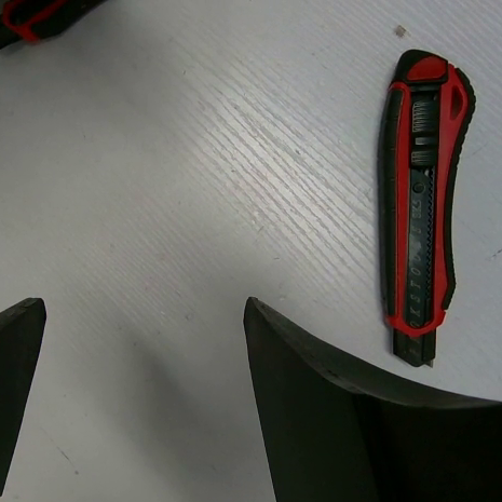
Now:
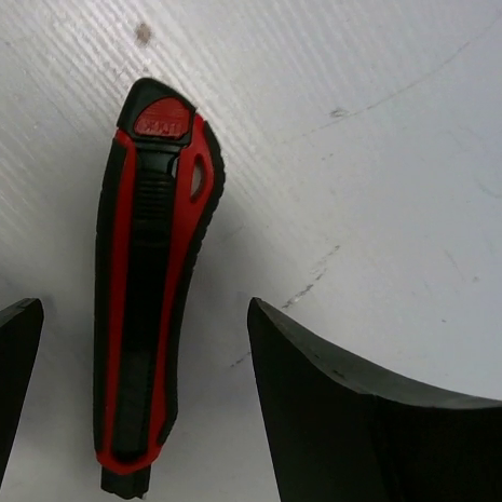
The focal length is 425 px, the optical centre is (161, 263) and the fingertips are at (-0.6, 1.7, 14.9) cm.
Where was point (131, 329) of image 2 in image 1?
[413, 214]
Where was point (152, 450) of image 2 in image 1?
[437, 316]
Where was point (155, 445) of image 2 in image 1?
[440, 311]
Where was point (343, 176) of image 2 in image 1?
out of view
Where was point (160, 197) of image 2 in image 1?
[428, 116]
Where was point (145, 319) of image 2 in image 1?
[424, 205]
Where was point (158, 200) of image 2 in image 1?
[427, 119]
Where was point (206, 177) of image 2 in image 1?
[462, 101]
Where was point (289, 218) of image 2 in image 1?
out of view
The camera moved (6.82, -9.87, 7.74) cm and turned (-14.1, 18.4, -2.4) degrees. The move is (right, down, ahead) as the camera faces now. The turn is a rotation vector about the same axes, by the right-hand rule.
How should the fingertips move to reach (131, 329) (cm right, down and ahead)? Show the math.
In image 1: (413, 214)
Lens distortion: small
With the camera's turn undone = (413, 214) rotated by (14.1, -18.4, 2.4) degrees = (265, 123)
Shift in y = 123 - 329 = -206 px
Pixels from centre = 123 - 263 = -140 px
Depth = (focal length × move down - pixels from centre × move ahead) / shift = (425 × (-9.87) - (-140) × 7.74) / (-206) = (-4194.75 - (-1083.6)) / (-206) = -3111.15 / (-206) = 15.1 cm
Right of the camera = (x - centre x) × depth / focal length = (131 - 161) × 15.1 / 425 = -1.1 cm
Down from the camera = (y - centre y) × depth / focal length = (329 - 263) × 15.1 / 425 = 2.3 cm
From the fingertips = (right, down, depth) - fingertips = (-1.1, 2.3, 15.1) - (-0.6, 1.7, 14.9) = (-0.5, 0.6, 0.2) cm
Would the fingertips close on that exact spot? yes
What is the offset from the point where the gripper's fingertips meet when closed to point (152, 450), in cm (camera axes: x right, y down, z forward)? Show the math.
In image 1: (437, 316)
Lens distortion: small
With the camera's turn undone = (437, 316) rotated by (14.1, -18.4, 2.4) degrees = (271, 217)
Shift in y = 217 - 450 = -233 px
Pixels from centre = 217 - 263 = -46 px
Depth = (focal length × move down - pixels from centre × move ahead) / shift = (425 × (-9.87) - (-46) × 7.74) / (-233) = (-4194.75 - (-356.04)) / (-233) = -3838.71 / (-233) = 16.5 cm
Right of the camera = (x - centre x) × depth / focal length = (152 - 161) × 16.5 / 425 = -0.3 cm
Down from the camera = (y - centre y) × depth / focal length = (450 - 263) × 16.5 / 425 = 7.3 cm
From the fingertips = (right, down, depth) - fingertips = (-0.3, 7.3, 16.5) - (-0.6, 1.7, 14.9) = (0.3, 5.6, 1.6) cm
Would the fingertips close on that exact spot? no
